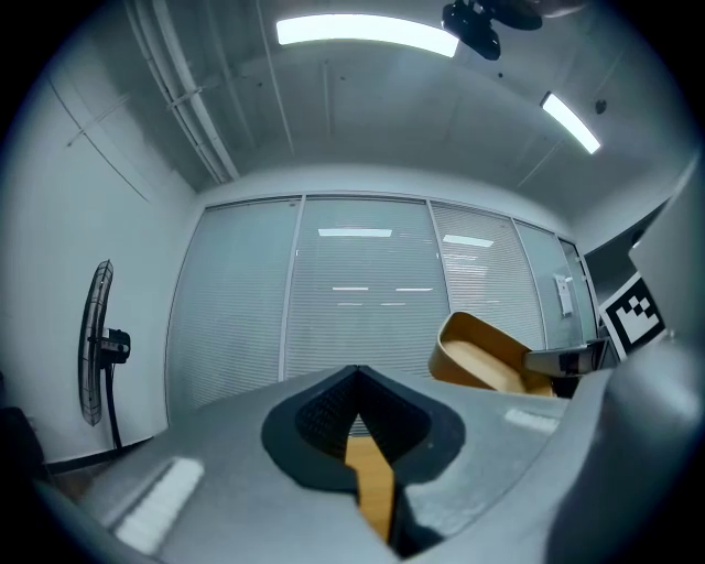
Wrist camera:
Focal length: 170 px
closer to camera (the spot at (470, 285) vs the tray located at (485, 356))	the tray located at (485, 356)
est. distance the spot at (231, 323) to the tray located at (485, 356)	1254 mm
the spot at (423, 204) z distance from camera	1299 mm
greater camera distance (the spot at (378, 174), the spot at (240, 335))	the spot at (378, 174)
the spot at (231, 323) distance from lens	941 mm
